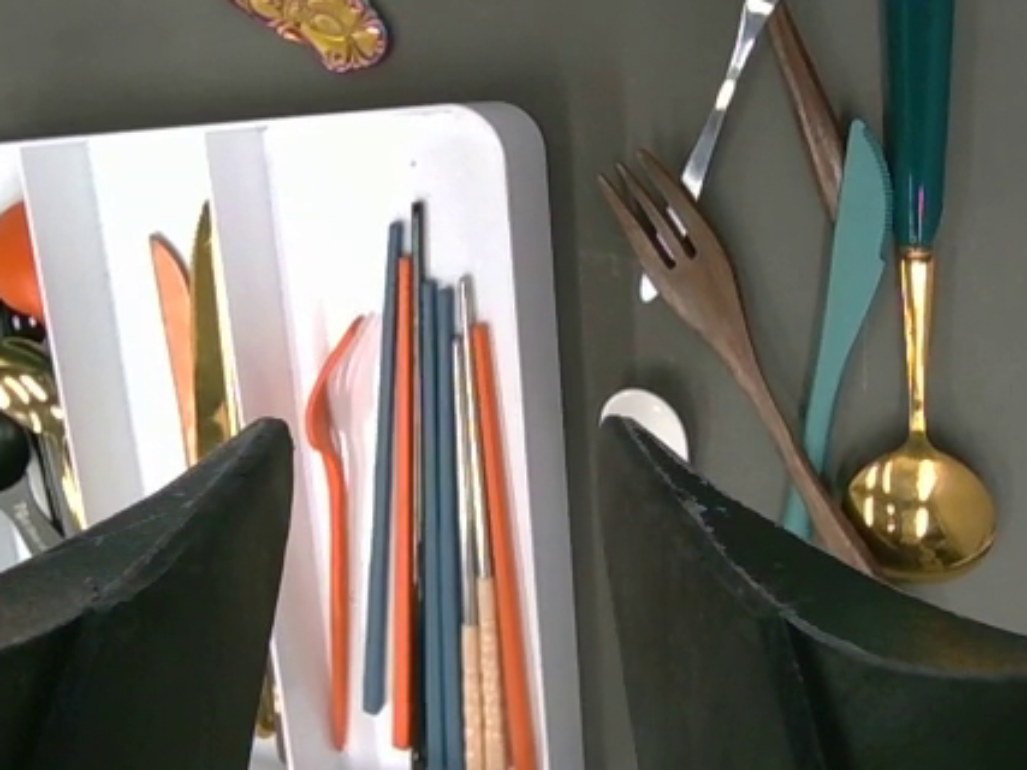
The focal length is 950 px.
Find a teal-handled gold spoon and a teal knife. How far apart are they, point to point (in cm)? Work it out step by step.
Teal-handled gold spoon: pixel (924, 513), depth: about 26.3 cm
Teal knife: pixel (864, 215), depth: about 25.0 cm
Difference in the image plane: about 8.6 cm
Depth difference = 26.3 - 25.0 = 1.3 cm
Distance = sqrt(difference in the image plane^2 + depth difference^2) = sqrt(8.6^2 + 1.3^2) = 8.7 cm
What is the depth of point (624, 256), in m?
0.287
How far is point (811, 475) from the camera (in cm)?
26.7
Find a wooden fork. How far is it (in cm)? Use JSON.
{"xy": [677, 249], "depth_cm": 27.2}
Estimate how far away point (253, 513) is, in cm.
11.9
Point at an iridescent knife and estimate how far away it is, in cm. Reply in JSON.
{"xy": [313, 15], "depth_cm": 30.5}
